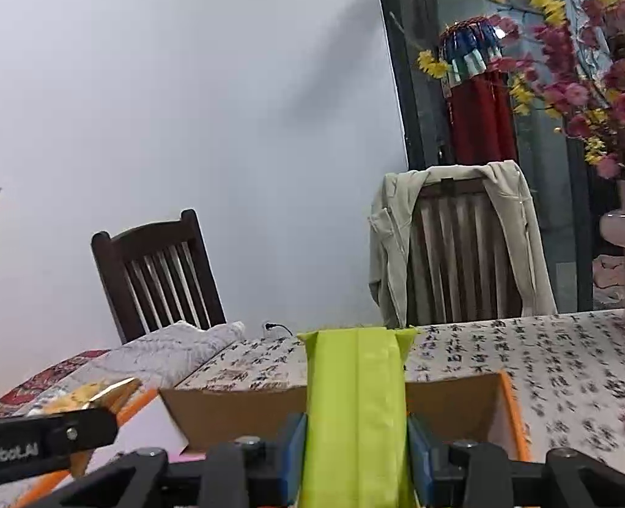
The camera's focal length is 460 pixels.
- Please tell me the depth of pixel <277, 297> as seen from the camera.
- Around 1.882 m.
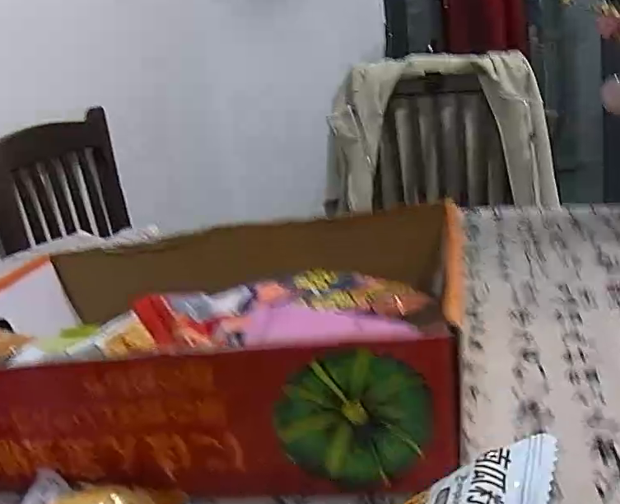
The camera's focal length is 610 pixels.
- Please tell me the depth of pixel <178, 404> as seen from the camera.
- Around 0.226 m.
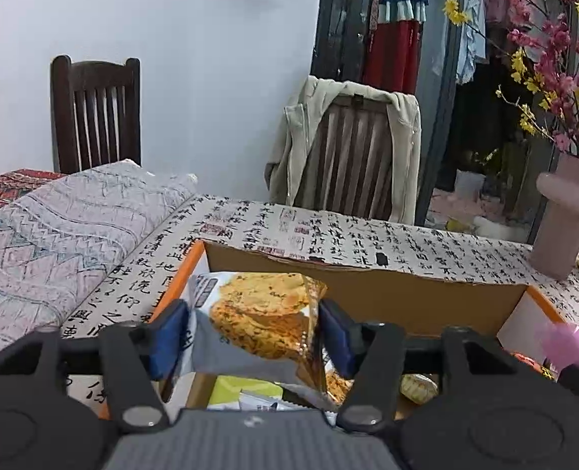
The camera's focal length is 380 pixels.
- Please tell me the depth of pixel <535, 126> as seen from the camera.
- Around 0.622 m.
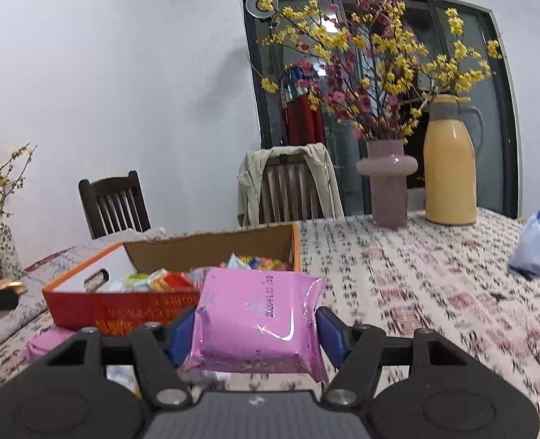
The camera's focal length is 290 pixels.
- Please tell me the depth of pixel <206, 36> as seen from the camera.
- Around 1.881 m.
